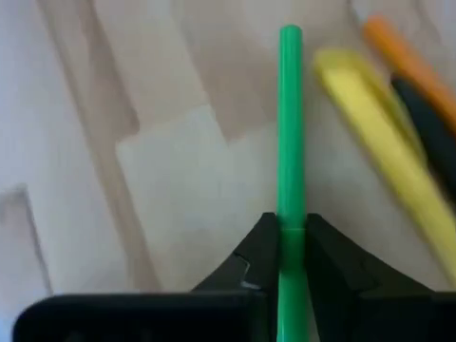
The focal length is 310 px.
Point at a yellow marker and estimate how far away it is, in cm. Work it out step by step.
Position in the image: (380, 127)
Opposite edges: (389, 183), (424, 160)
Span in the image = sqrt((424 - 389)^2 + (183 - 160)^2) = 42 px
Real span ≈ 1.2 cm
Depth = focal length * real span / span in the image = 310 * 1.2 / 42 = 8.9 cm
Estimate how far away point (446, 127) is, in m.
0.085
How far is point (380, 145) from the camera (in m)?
0.086
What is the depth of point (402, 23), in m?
0.090
